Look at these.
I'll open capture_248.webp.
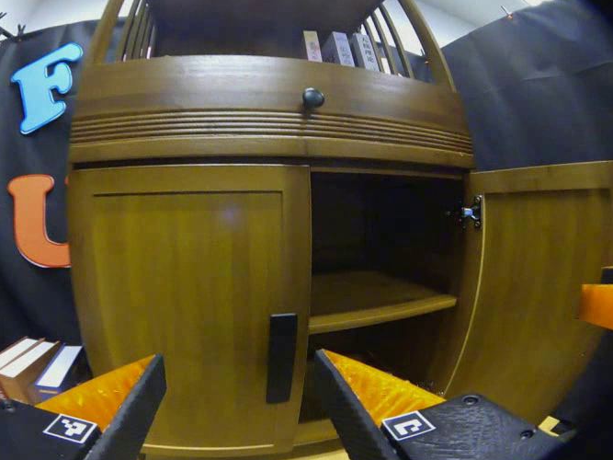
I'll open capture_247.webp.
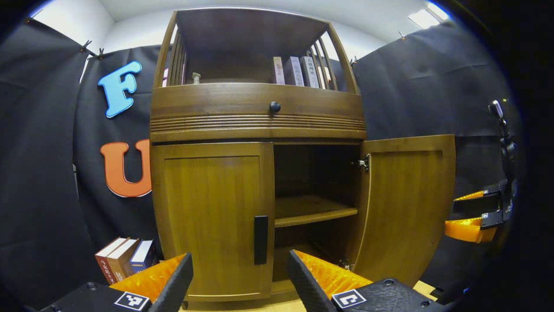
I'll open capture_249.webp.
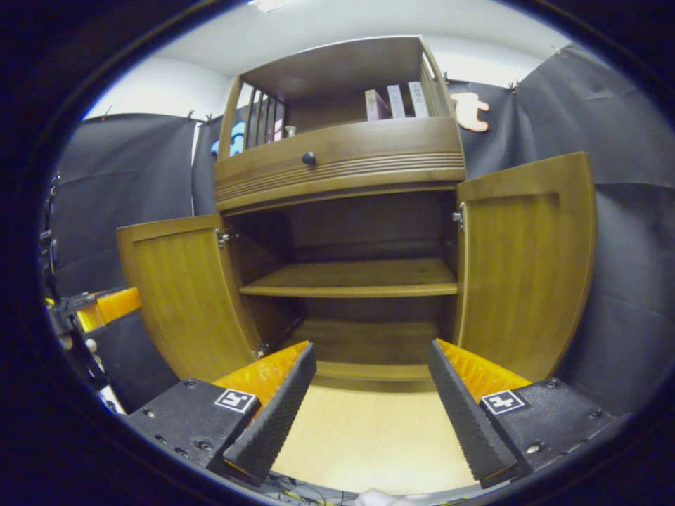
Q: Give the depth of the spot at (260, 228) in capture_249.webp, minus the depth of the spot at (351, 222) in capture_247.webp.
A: 0.140m
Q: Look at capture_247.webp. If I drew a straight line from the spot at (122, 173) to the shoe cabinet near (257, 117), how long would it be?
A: 0.700m
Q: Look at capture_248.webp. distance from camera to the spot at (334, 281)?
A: 0.562m
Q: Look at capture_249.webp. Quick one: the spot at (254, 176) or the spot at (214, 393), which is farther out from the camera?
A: the spot at (254, 176)
